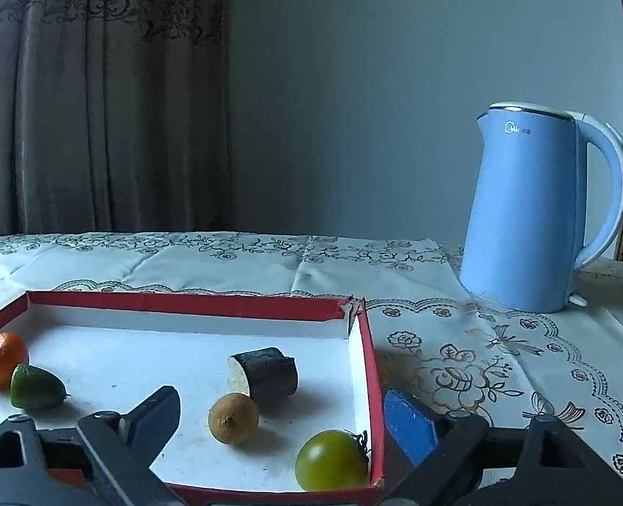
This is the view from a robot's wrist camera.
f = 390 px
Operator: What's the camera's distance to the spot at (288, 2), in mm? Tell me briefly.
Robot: Looking through the camera, the spot at (288, 2) is about 1133 millimetres away.
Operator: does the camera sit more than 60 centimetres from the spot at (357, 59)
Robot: Yes
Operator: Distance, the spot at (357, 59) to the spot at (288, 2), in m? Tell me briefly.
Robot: Between the spot at (357, 59) and the spot at (288, 2), the distance is 0.321 metres.
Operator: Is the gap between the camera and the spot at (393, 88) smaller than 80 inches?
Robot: Yes
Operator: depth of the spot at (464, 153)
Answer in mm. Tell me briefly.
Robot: In this image, the depth of the spot at (464, 153) is roughly 1040 millimetres.
